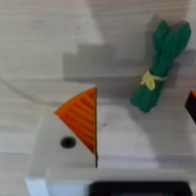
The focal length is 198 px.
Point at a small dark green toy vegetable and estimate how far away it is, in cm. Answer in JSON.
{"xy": [159, 65], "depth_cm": 20.6}
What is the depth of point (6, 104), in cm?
27.6
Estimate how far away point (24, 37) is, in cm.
22.2
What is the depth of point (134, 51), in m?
0.223
